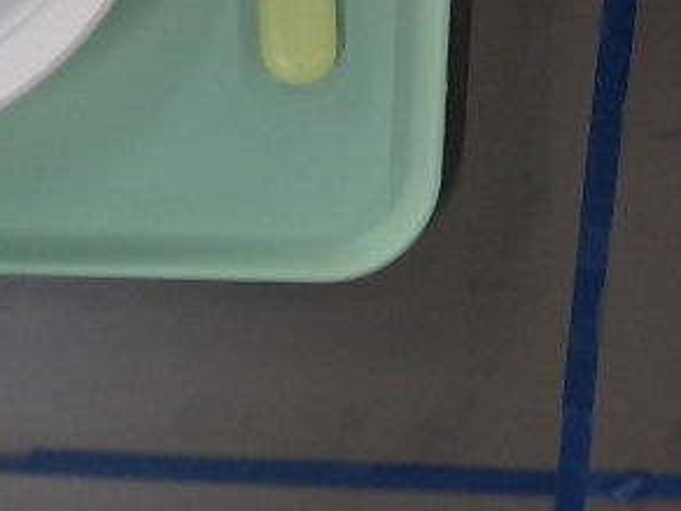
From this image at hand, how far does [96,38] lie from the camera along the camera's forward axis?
1.027ft

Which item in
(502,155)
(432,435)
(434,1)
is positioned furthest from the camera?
(432,435)

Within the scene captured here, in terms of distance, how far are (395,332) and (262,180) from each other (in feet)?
0.207

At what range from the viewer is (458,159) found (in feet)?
1.056

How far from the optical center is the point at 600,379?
34.3 centimetres

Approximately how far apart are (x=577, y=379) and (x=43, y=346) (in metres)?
0.167

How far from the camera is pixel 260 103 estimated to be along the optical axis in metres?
0.317

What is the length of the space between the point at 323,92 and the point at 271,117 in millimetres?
17

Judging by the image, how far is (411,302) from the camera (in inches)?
13.23

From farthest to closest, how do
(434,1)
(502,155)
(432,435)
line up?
(432,435) > (502,155) > (434,1)

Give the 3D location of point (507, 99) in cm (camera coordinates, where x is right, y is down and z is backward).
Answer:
(4.9, -4.6, -31.6)

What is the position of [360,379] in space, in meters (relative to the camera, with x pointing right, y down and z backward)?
(0.006, 0.038, -0.344)

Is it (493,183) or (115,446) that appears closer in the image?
(493,183)

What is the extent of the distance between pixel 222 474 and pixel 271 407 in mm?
28

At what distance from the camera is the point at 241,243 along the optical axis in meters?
0.326

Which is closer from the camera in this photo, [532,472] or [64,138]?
[64,138]

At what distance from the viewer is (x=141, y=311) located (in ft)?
1.113

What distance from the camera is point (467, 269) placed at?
13.09 inches

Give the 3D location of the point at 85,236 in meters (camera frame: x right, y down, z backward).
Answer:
(-0.076, -0.006, -0.327)

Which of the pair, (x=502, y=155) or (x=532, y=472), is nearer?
(x=502, y=155)

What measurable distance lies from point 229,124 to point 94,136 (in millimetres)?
40

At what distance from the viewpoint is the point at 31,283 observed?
0.337 metres

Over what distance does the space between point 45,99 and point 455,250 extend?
5.12 inches
